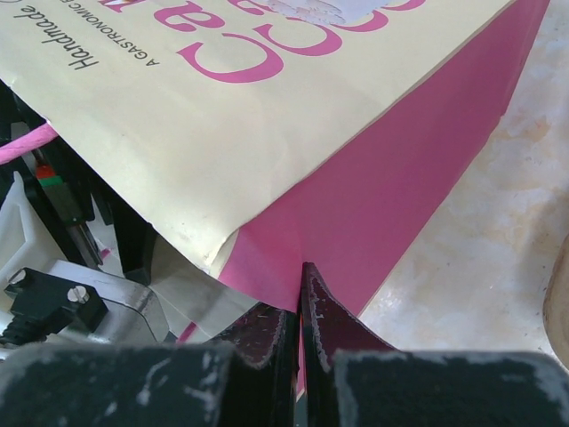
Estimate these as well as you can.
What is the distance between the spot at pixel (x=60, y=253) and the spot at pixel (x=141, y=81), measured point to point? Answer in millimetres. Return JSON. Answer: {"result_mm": 90}
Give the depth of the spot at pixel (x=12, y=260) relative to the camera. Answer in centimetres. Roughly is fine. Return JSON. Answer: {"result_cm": 15}
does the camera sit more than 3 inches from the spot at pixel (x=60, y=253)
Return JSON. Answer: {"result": true}
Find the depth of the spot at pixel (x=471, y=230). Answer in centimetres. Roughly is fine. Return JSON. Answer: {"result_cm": 29}
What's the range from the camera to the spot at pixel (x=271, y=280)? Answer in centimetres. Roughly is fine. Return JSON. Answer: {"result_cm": 11}
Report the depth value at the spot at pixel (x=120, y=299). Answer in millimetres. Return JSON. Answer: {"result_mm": 127}
